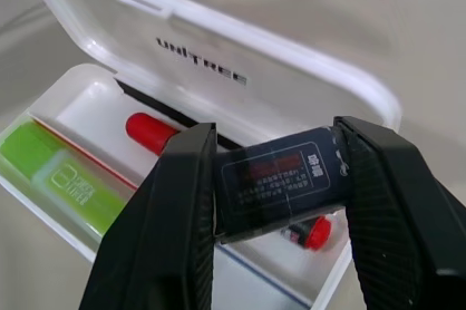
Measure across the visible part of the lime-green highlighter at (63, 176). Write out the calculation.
True size ≈ 2.3 cm
Endpoints: (46, 195), (79, 161)
Apparent size = √((79 − 46)² + (195 − 161)²) = 47 px
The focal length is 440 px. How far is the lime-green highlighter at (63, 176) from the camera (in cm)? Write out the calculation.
Distance from the camera = focal length × true size / apparent size = 440 × 2.3 / 47 = 21.5 cm
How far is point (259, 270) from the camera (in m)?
0.199
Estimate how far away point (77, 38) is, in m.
0.258
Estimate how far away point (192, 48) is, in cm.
18.5
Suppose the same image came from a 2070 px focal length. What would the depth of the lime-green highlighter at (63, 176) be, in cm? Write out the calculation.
Distance from the camera = focal length × true size / apparent size = 2070 × 2.3 / 47 = 101.3 cm
